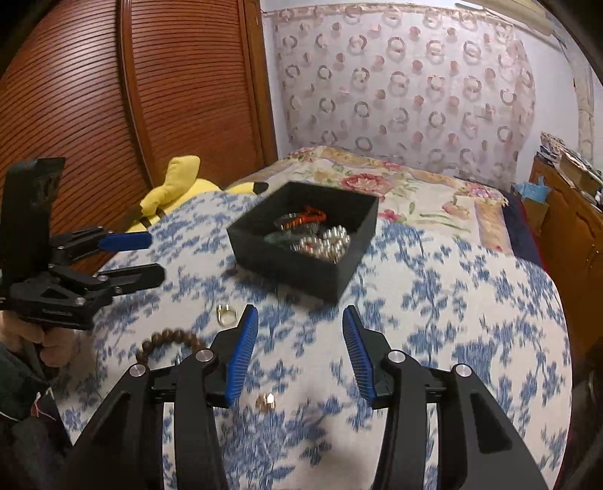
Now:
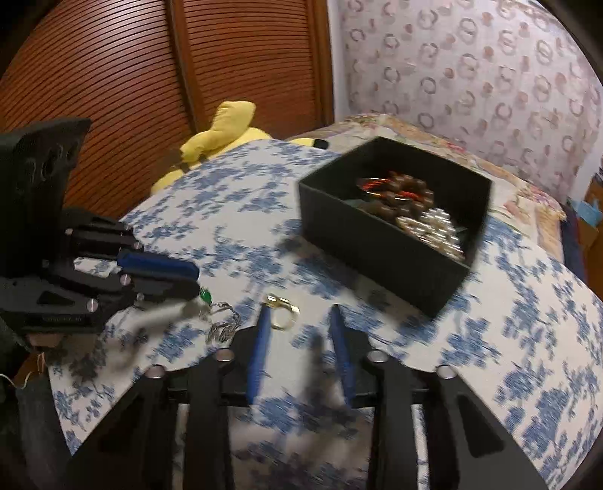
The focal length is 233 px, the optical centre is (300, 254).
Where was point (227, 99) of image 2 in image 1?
[176, 152]
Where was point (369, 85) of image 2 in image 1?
[307, 119]
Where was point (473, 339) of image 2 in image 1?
[371, 314]
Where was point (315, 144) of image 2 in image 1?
[254, 188]
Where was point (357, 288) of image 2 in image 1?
[277, 292]
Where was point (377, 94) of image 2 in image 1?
[315, 127]
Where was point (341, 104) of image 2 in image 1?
[283, 142]
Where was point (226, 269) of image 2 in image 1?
[189, 295]
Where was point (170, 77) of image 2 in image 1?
[124, 135]
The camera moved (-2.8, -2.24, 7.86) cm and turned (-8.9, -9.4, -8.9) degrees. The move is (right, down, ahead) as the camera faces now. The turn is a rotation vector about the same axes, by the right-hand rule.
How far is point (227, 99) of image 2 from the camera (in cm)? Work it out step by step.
Same point in image 1: (176, 152)
Lens distortion: too large to triangulate
Depth ~ 72.2 cm
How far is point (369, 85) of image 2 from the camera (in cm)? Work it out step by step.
Same point in image 1: (307, 119)
Lens distortion: too large to triangulate
Depth ~ 159.3 cm
